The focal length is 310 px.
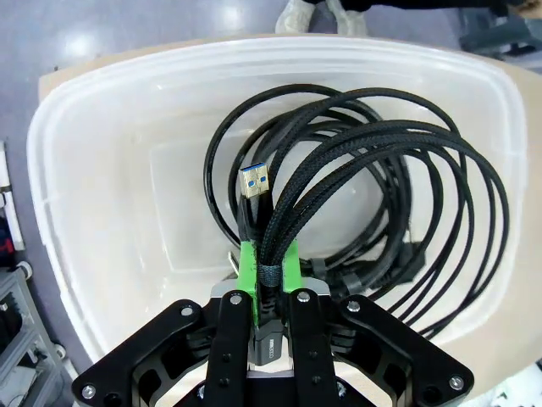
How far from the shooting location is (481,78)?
0.167m

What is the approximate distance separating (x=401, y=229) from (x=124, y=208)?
24.1cm

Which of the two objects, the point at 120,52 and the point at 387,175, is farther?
the point at 120,52

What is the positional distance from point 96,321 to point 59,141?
0.121m

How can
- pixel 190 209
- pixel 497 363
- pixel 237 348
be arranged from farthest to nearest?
pixel 497 363
pixel 190 209
pixel 237 348

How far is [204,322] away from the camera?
0.348 feet

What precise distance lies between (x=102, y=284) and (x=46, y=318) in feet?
5.092

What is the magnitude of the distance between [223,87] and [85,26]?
47.08 inches

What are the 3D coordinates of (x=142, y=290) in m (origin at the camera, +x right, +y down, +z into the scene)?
(-0.123, 0.079, 0.271)

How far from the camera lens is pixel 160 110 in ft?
0.730

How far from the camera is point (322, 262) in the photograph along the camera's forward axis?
10.58 inches

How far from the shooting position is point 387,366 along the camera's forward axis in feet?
0.302

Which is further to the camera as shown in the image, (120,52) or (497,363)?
(120,52)

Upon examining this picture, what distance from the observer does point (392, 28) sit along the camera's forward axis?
1.002 metres

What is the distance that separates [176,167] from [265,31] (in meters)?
0.977

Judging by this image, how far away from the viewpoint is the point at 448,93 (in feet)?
0.701

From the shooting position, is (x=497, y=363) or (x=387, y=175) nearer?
(x=387, y=175)

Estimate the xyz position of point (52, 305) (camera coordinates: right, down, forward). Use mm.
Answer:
(-1099, 489, 1211)

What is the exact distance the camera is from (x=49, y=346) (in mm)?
1128

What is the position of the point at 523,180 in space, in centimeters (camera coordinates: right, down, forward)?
(19.5, -2.2, 17.8)

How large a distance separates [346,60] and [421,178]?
16.7cm

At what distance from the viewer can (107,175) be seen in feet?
0.746

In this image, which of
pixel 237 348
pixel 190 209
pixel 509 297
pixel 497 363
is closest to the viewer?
pixel 237 348
